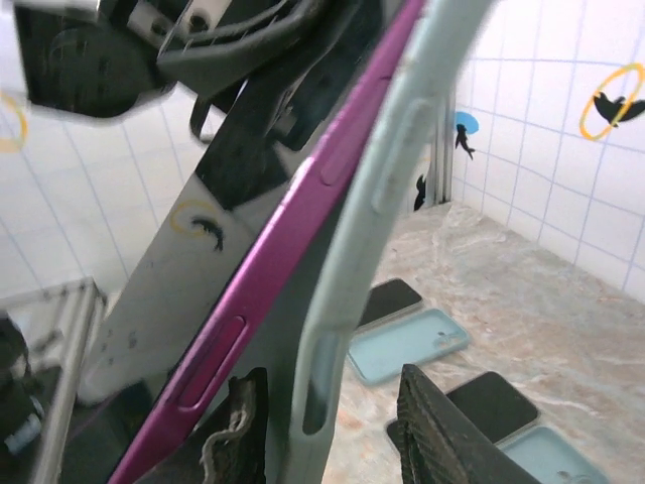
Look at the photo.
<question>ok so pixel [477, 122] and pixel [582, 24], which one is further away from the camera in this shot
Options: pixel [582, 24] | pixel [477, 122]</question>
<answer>pixel [477, 122]</answer>
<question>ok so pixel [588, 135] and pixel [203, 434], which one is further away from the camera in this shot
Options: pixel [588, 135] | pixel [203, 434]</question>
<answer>pixel [588, 135]</answer>
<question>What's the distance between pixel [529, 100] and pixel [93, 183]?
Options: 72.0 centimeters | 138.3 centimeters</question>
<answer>72.0 centimeters</answer>
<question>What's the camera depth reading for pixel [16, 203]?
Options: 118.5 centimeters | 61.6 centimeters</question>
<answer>61.6 centimeters</answer>
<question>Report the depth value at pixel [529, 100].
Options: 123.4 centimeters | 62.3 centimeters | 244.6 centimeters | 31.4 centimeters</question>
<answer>62.3 centimeters</answer>
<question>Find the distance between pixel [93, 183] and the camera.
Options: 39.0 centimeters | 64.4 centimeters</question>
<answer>64.4 centimeters</answer>
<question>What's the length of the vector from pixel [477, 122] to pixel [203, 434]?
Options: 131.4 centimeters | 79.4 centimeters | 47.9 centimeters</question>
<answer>79.4 centimeters</answer>
